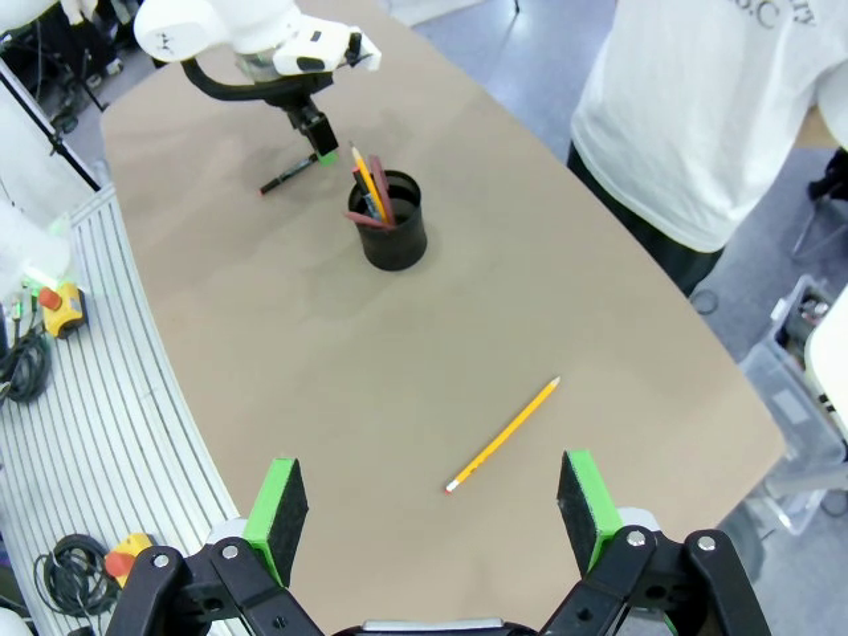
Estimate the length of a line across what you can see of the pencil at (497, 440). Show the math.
Actual size ~ 18.1 cm
Edge pixels: (446, 493), (559, 378)
Size in the image = sqrt((559 - 446)**2 + (493 - 378)**2) = 161 px
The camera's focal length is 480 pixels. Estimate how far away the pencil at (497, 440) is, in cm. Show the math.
Distance from the camera = focal length * actual size / size in the image = 480 * 18.1 / 161 = 54.0 cm
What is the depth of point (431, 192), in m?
0.634
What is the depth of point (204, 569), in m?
0.093
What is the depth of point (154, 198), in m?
0.677
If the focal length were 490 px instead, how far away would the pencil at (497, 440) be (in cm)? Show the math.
Distance from the camera = focal length * actual size / size in the image = 490 * 18.1 / 161 = 55.1 cm
